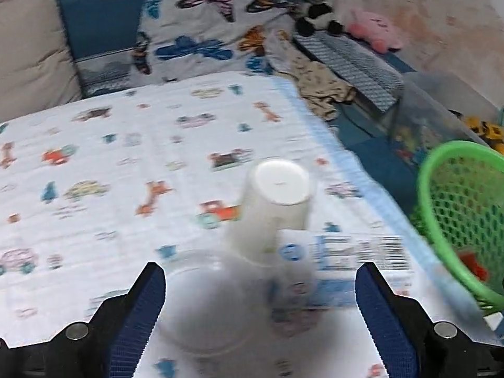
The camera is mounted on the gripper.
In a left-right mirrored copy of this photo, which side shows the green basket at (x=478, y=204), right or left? left
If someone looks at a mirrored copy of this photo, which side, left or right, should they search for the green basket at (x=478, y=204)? left
